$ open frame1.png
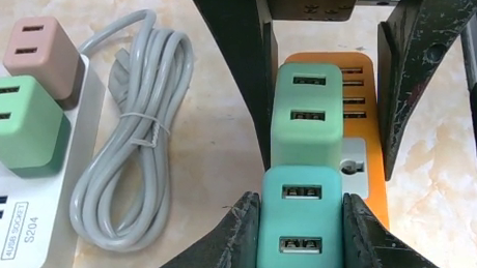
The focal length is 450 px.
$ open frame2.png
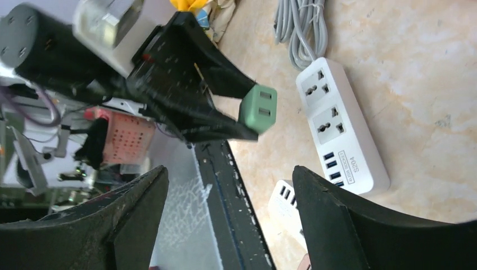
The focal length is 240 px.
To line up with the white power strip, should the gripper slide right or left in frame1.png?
left
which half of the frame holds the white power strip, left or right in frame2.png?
right
